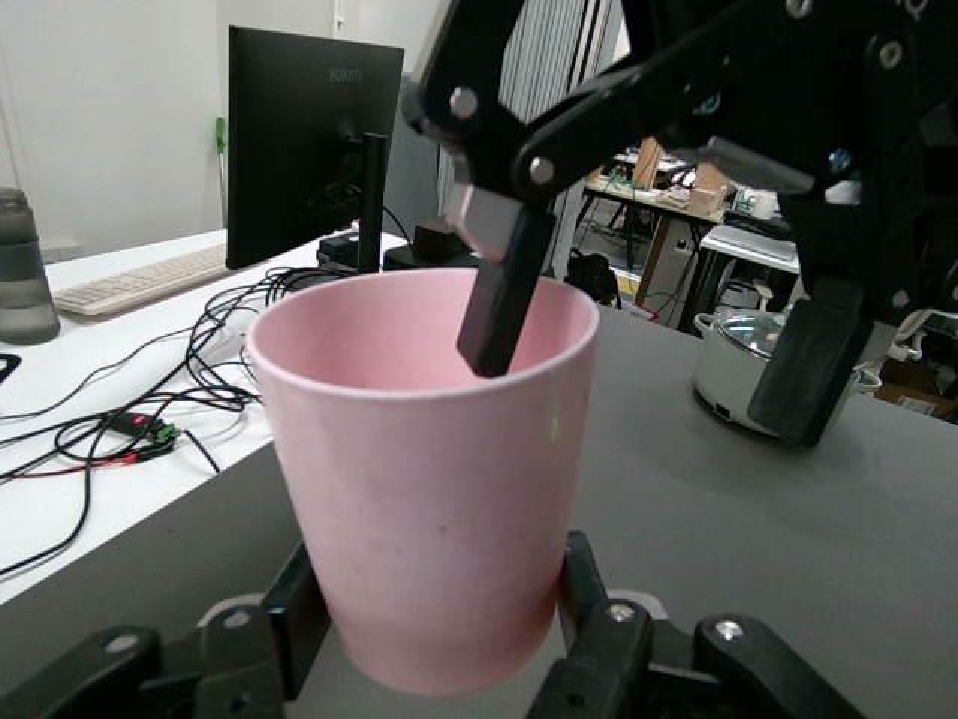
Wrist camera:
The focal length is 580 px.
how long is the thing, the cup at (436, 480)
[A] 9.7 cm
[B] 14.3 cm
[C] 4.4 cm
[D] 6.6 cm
[A] 9.7 cm
